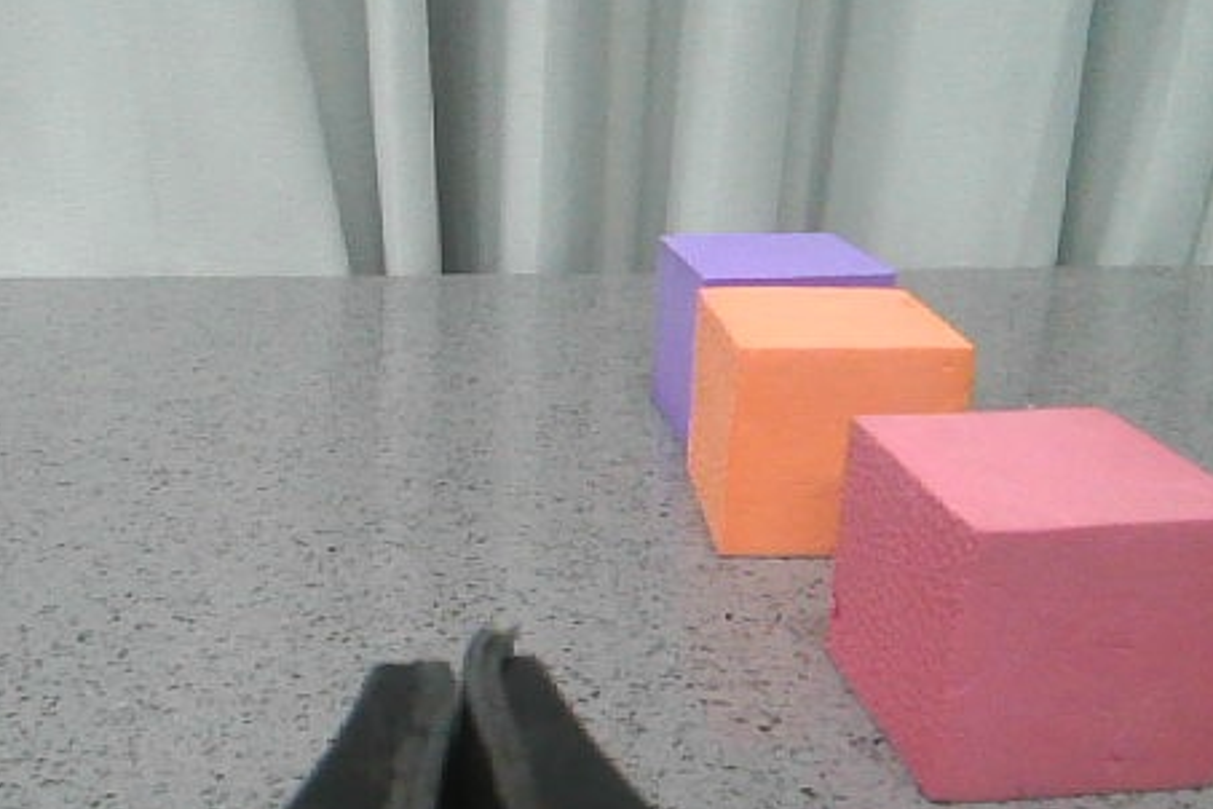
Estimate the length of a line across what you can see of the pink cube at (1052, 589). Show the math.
Real size ≈ 8.2 cm
Edges: (1052, 411), (1052, 794)
Size in pixels = 794 − 411 = 383 px
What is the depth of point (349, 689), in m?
0.30
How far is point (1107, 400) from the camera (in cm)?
47.5
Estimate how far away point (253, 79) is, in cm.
61.0
